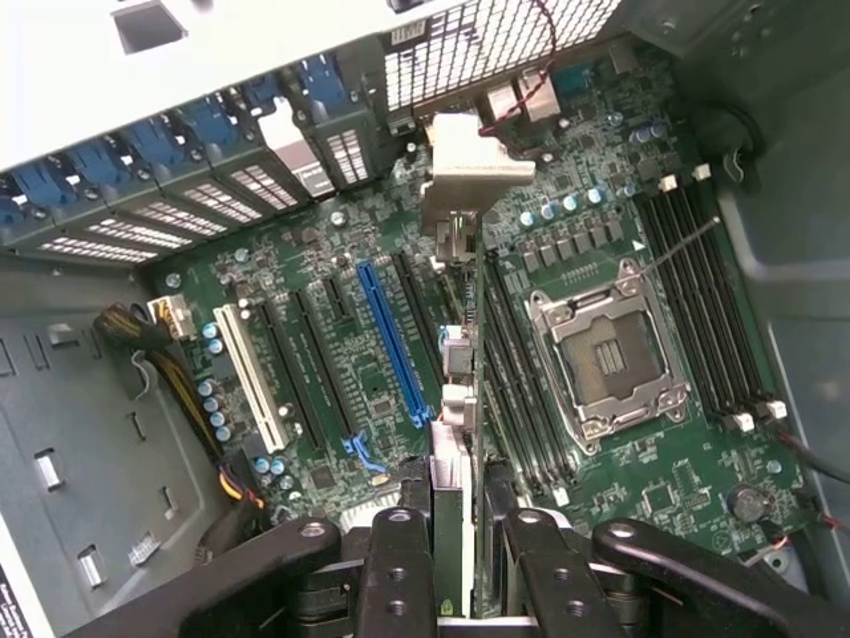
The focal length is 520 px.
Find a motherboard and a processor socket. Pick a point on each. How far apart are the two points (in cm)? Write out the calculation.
Motherboard: at (335, 299), depth ~ 29.0 cm
Processor socket: at (612, 364), depth ~ 30.5 cm
Gap across the image ~ 16.4 cm
Depth gap = 30.5 - 29.0 = 1.5 cm
Distance = sqrt(gap across the image**2 + depth gap**2) = sqrt(16.4**2 + 1.5**2) = 16.5 cm
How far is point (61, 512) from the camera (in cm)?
18.1
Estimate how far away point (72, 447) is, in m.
0.199
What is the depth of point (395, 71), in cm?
21.7
